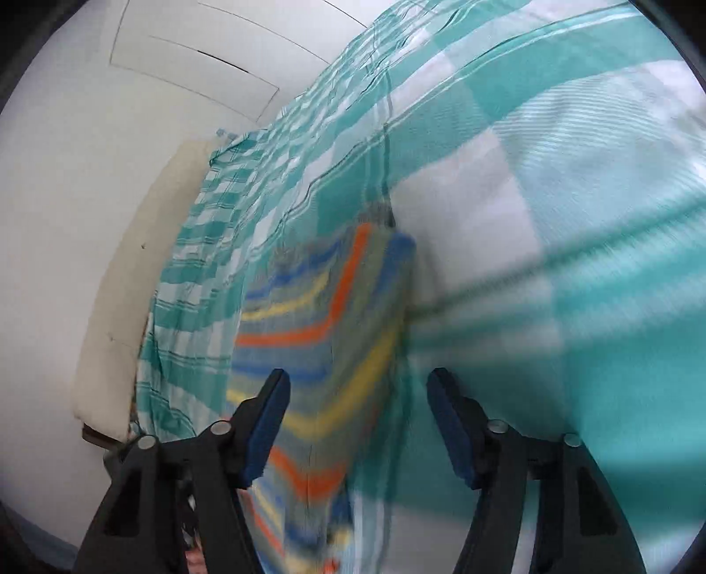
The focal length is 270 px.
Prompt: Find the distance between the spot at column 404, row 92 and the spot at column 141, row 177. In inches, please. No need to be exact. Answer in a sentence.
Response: The actual distance between the spot at column 404, row 92 and the spot at column 141, row 177 is close to 65 in.

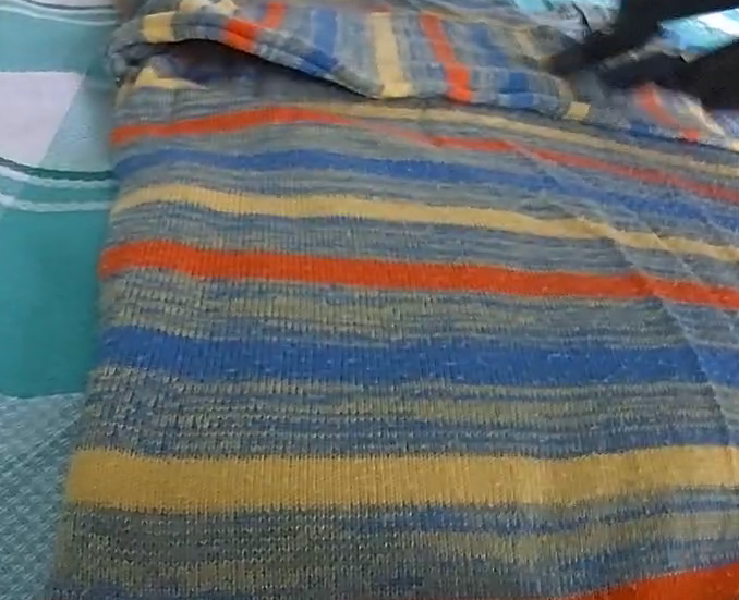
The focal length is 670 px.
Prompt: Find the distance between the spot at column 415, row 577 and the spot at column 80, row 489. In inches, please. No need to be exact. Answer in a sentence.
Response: The actual distance between the spot at column 415, row 577 and the spot at column 80, row 489 is close to 2 in.

